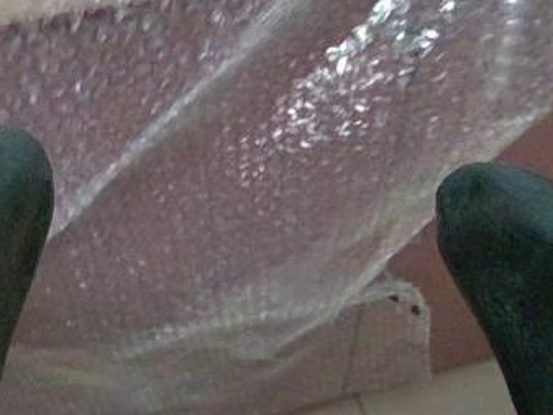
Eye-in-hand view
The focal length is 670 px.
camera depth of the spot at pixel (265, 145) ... 36.0 centimeters
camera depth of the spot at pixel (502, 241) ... 9.0 centimeters
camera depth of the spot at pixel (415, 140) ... 38.5 centimeters
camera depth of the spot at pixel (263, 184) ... 38.5 centimeters
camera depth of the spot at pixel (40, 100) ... 28.6 centimeters
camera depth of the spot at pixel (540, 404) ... 8.5 centimeters
